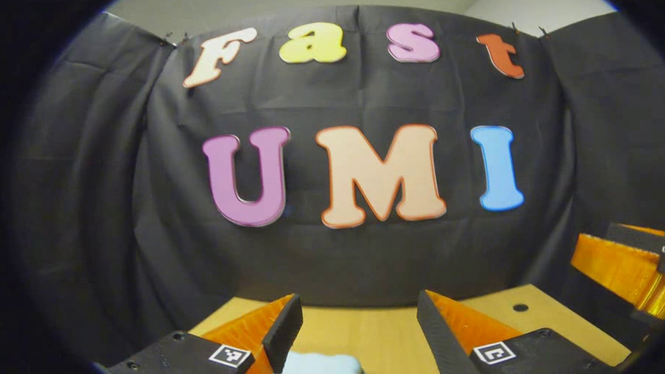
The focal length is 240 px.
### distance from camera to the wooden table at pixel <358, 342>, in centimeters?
44.6

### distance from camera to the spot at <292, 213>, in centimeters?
63.5

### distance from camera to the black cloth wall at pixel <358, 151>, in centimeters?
61.0

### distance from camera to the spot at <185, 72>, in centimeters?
69.3

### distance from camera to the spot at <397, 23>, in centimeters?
61.9

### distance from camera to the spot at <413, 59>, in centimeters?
62.1

